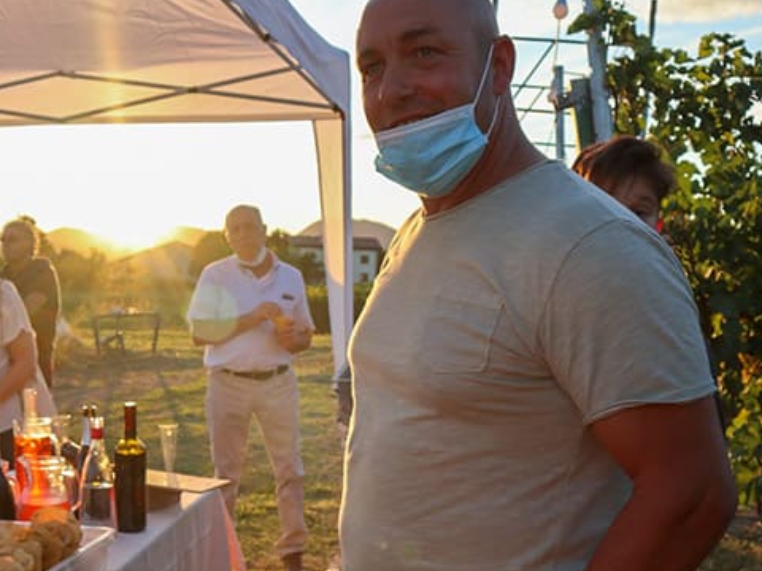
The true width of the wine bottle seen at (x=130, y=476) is 0.07 m.
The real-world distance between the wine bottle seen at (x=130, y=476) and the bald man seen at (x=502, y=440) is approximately 1.24 m.
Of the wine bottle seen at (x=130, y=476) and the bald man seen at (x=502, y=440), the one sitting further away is the wine bottle.
